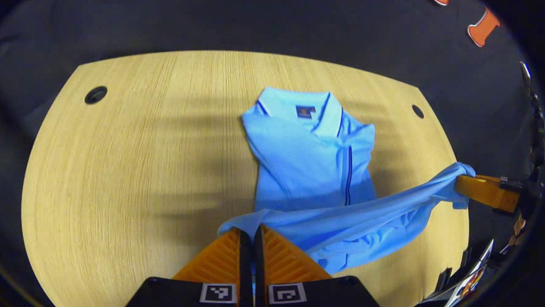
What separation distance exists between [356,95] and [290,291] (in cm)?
49.9

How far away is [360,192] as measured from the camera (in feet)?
1.02

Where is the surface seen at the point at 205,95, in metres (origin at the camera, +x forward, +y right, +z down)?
(0.362, -0.131, -0.133)

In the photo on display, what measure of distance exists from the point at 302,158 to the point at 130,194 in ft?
0.94

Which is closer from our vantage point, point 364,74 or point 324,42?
point 324,42

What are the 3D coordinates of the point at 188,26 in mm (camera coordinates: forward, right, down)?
(315, -170, -314)

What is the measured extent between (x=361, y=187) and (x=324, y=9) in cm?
40.5

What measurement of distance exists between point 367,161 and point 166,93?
42.1 cm

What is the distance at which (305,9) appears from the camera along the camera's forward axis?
298 millimetres

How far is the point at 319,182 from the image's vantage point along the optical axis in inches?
12.13

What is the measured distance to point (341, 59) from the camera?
1.529 ft

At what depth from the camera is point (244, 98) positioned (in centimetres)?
37.7

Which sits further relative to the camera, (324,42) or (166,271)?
(324,42)

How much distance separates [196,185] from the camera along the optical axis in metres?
0.28

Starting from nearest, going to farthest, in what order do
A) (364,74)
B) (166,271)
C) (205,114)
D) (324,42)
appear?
(166,271) → (205,114) → (324,42) → (364,74)

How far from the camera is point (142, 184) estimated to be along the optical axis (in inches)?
10.01

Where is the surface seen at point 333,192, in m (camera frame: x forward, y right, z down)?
(0.304, 0.100, 0.071)

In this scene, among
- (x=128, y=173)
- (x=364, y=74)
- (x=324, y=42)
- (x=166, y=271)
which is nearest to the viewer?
(x=166, y=271)

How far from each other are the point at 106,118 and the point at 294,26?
45.4 centimetres

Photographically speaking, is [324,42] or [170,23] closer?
[170,23]

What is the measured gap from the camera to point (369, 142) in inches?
14.14

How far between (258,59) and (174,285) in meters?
0.51

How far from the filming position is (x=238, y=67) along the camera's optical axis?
1.374 feet
